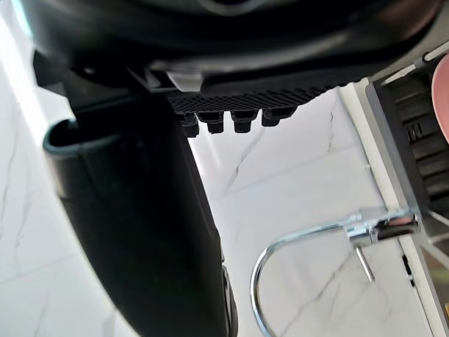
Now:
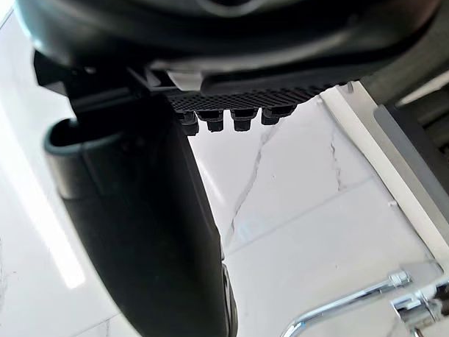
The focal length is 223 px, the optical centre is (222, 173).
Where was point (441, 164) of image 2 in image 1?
[401, 133]
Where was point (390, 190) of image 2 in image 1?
[368, 156]
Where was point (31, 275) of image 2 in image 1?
hidden
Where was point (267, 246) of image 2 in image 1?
[263, 187]
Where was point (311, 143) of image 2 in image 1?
[315, 109]
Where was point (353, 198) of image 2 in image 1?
[338, 159]
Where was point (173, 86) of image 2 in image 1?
on the gripper
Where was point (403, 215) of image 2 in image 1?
[372, 177]
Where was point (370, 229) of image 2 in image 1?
[344, 184]
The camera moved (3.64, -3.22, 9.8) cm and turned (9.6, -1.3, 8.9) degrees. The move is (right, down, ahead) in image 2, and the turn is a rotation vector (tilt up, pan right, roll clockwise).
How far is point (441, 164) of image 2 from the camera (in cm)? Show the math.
In image 1: (401, 133)
Lens distortion: small
Without the rotation = (401, 133) rotated by (-9.6, 1.3, -8.9) degrees = (399, 143)
Parallax in x = 399 − 441 = -42 px
Pixels from centre = 399 − 222 = 177 px
Depth = (focal length × move right − pixels from centre × move ahead) / parallax = (223 × 3.64 − 177 × 9.8) / (-42) = (811.72 − 1734.6) / (-42) = -922.88 / (-42) = 22.0 cm
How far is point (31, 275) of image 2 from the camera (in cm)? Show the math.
In image 1: hidden, so can't triangulate
Depth ≈ 61.0 cm
